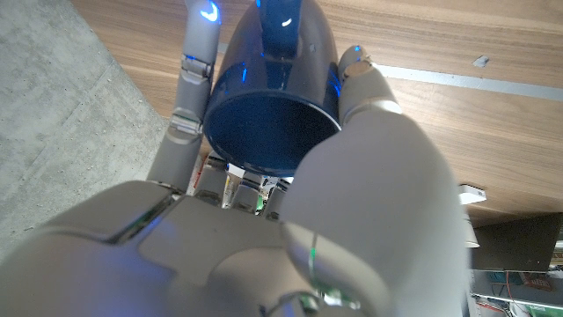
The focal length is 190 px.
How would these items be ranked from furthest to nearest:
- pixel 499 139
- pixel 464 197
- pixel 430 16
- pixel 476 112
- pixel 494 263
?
pixel 494 263
pixel 464 197
pixel 499 139
pixel 476 112
pixel 430 16

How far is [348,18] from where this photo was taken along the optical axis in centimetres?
26.1

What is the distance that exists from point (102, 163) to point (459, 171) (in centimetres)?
85.9

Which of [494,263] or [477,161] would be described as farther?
[494,263]

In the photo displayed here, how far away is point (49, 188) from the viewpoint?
0.357 meters

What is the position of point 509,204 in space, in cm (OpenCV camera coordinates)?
(75.7, 12.5, 63.7)

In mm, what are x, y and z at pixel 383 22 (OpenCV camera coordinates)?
(139, -172, 257)

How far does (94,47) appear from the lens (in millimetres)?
383

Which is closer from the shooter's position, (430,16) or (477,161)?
(430,16)

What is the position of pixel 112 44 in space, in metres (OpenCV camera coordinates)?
(-0.327, -0.216, 0.385)

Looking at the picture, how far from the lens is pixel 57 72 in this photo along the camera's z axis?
33.4 cm

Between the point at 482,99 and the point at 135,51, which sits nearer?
the point at 482,99

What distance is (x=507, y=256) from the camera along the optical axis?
0.667m

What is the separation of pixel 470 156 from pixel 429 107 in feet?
0.641

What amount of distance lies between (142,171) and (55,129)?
0.230 meters

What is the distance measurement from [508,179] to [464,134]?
0.767ft

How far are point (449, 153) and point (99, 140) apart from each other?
2.574 ft

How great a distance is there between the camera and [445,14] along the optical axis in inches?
9.32

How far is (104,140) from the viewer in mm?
437

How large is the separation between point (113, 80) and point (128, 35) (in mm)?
126

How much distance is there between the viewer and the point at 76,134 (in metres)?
0.383

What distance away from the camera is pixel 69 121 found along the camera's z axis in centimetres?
36.5

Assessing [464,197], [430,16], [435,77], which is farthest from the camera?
[464,197]
